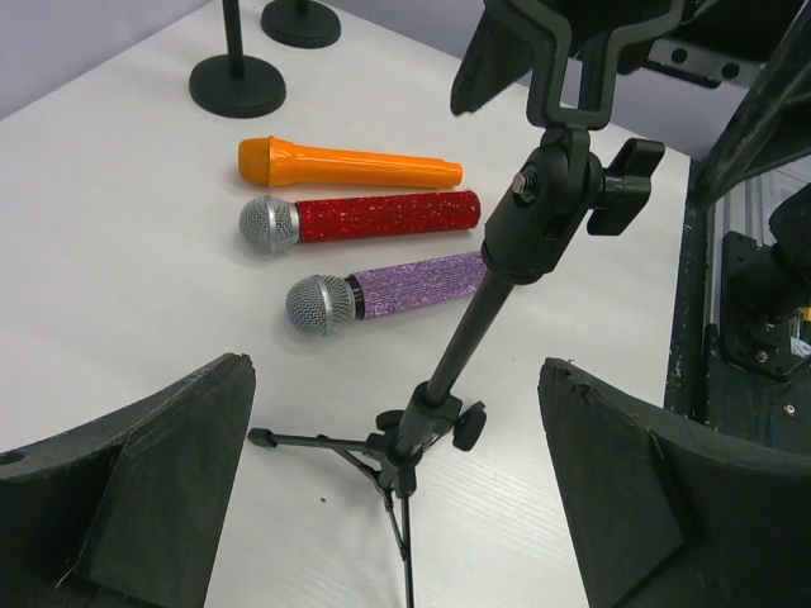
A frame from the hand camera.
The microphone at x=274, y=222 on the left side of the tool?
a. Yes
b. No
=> a
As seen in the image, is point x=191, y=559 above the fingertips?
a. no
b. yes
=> a
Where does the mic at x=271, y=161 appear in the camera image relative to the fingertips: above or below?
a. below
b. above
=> b
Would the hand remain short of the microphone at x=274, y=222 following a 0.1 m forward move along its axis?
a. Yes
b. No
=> a
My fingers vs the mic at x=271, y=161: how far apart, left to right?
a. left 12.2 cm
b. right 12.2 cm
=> a
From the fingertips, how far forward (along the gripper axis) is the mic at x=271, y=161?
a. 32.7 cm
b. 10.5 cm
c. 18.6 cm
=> a
